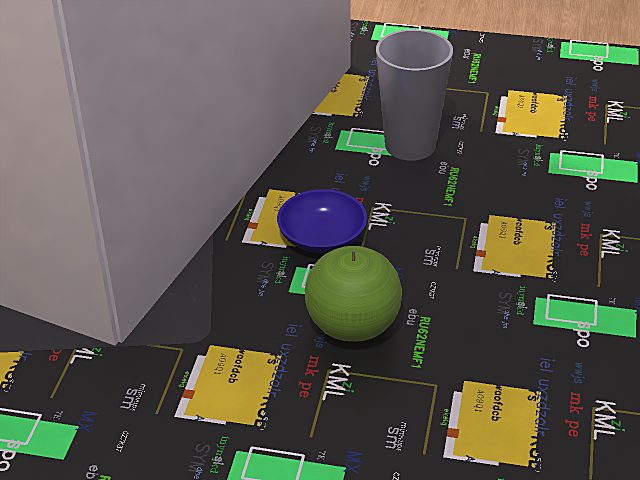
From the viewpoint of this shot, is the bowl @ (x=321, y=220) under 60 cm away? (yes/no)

No

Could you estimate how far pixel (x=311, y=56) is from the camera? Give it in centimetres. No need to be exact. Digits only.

122

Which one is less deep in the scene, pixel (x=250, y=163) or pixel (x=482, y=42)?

pixel (x=250, y=163)

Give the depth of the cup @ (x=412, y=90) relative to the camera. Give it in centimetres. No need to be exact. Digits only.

113

